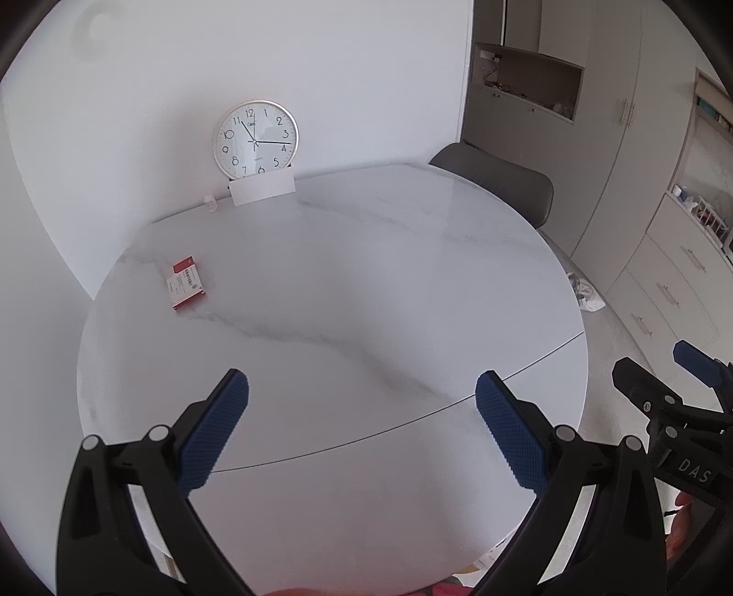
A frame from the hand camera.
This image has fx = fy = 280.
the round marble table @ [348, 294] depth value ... 52.1 centimeters
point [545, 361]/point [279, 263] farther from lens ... Point [279, 263]
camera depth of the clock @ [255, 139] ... 66.2 centimeters
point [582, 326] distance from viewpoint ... 46.0 centimeters
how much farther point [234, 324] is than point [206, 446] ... 40.1 centimeters
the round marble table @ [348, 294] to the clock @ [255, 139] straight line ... 53.8 centimeters
